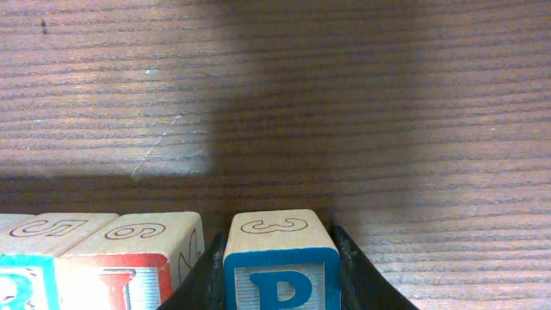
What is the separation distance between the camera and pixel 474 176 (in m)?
0.10

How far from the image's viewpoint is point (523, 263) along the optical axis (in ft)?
0.33

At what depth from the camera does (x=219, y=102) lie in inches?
3.72

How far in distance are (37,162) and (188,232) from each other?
6.3 cm

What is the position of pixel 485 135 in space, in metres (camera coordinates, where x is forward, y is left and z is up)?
(0.094, -0.072, 0.006)

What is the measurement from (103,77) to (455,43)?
0.385 ft

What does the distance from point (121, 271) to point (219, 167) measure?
0.04 metres

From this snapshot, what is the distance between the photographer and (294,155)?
0.10 meters

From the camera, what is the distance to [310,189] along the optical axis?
9.8cm

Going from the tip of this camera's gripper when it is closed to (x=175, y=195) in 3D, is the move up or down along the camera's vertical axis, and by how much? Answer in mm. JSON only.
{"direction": "up", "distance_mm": 20}

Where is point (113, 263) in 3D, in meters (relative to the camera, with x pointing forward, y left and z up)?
(0.072, 0.041, -0.029)

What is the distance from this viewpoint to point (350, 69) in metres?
0.09

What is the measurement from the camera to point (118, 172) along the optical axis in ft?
0.32

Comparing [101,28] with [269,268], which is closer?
[269,268]

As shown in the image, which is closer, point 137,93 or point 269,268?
point 269,268

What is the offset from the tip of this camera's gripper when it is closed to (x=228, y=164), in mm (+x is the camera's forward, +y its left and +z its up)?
(3, 15, 31)

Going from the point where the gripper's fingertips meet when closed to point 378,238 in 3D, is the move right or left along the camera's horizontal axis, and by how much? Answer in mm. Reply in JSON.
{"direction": "right", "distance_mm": 38}

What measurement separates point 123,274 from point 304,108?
0.07 metres

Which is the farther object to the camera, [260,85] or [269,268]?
[260,85]

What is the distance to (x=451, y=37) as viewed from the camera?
0.295ft

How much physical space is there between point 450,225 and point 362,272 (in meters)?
0.06

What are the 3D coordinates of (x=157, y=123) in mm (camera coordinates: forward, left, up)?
(96, 40, 10)

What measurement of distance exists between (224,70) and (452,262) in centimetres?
10.6

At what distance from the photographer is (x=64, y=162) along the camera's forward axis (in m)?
0.10

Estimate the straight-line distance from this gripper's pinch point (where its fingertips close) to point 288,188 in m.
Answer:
0.02
